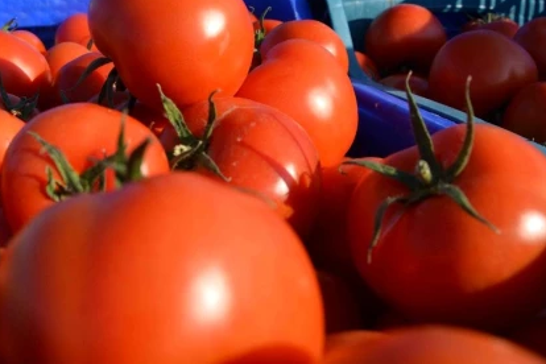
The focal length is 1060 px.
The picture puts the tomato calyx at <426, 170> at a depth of 36.8 centimeters.
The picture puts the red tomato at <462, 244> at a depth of 35.9 centimeters.
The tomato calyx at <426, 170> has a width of 5.8 centimeters.
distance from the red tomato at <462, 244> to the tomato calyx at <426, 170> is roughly 2.8 centimeters
